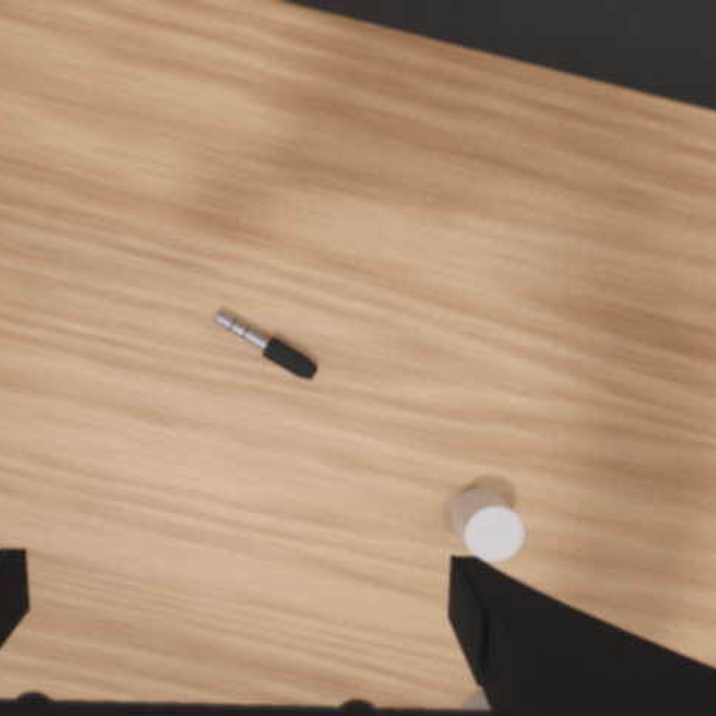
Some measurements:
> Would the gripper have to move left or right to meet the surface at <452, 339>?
That's right.
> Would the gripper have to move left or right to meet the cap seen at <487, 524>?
That's right.
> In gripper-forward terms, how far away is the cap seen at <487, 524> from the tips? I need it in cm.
Roughly 19 centimeters.
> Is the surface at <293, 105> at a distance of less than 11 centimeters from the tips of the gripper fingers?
no
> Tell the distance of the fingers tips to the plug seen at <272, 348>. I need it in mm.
Roughly 199 millimeters.
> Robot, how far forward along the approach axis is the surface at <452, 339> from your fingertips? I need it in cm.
About 21 centimeters.
